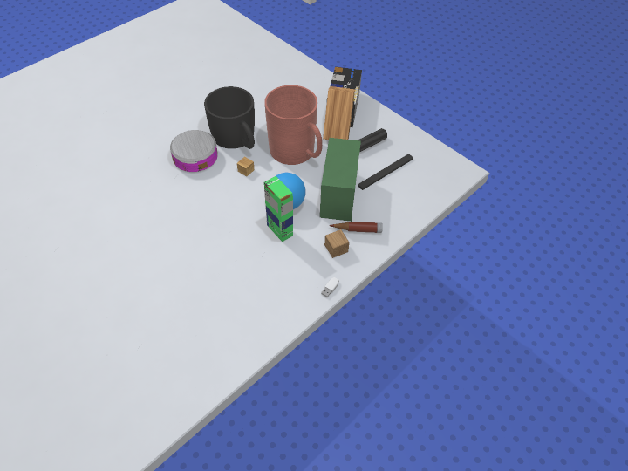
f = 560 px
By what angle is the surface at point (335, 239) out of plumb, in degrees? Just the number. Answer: 89
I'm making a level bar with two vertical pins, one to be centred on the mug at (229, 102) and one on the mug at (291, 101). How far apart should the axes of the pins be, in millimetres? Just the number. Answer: 123
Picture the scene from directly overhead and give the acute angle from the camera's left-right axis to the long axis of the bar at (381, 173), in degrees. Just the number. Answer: 39
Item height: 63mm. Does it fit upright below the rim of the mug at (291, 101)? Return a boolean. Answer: true
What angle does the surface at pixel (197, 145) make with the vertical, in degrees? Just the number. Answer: 90
